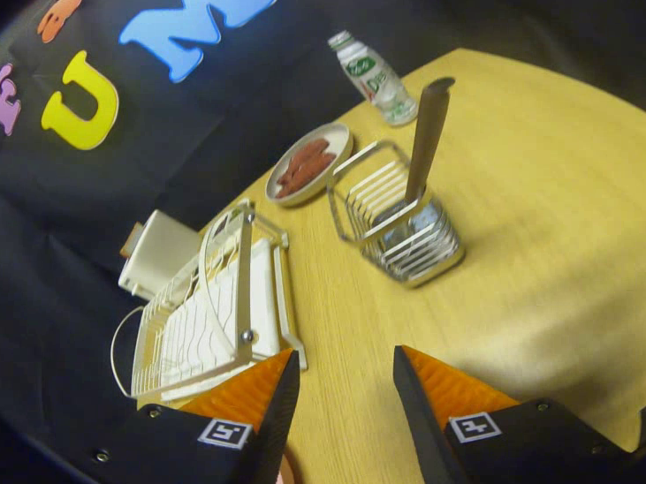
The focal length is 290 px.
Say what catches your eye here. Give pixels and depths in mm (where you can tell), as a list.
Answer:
- wire basket (431,254)
- spoon (430,131)
- table (568,263): 151 mm
- white dish rack (197,325): 448 mm

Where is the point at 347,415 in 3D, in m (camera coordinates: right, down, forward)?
(0.017, 0.164, 0.198)

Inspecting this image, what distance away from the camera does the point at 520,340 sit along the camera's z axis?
5.89 inches

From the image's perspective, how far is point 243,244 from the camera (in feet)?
1.097

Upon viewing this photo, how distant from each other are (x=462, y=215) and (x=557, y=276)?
113 mm

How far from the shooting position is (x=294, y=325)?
1.004ft

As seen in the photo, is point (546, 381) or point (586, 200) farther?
point (586, 200)

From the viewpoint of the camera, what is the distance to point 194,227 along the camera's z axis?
0.863 meters

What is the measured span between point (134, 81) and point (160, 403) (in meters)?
0.852

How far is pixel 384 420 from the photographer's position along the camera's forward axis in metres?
0.176

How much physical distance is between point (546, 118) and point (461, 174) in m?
0.139

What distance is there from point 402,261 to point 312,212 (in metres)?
0.228

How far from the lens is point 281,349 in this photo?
0.292 meters

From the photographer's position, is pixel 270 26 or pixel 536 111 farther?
pixel 270 26

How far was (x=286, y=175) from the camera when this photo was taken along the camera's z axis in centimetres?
53.8

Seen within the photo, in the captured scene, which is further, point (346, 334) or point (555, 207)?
point (346, 334)

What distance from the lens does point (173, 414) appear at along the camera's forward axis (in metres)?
0.069

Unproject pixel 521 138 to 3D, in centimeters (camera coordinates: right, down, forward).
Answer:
(21.1, -12.9, 23.9)
